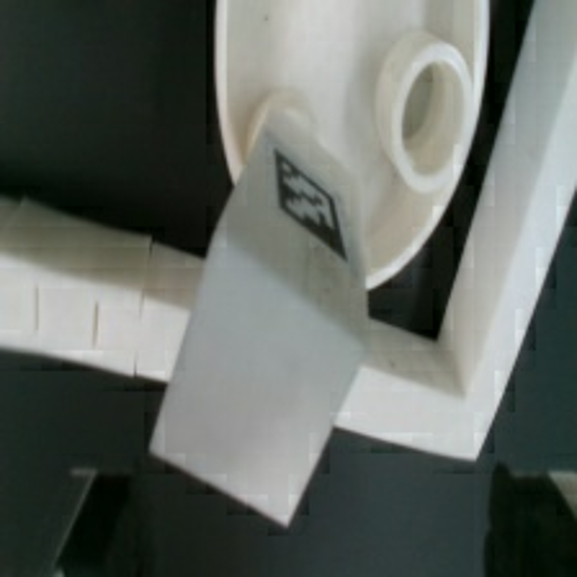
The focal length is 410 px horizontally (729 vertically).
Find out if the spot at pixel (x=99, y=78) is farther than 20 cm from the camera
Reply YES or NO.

NO

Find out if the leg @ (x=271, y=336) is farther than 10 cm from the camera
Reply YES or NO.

NO

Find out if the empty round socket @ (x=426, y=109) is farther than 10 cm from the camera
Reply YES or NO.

YES

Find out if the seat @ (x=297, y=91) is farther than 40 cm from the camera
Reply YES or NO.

NO

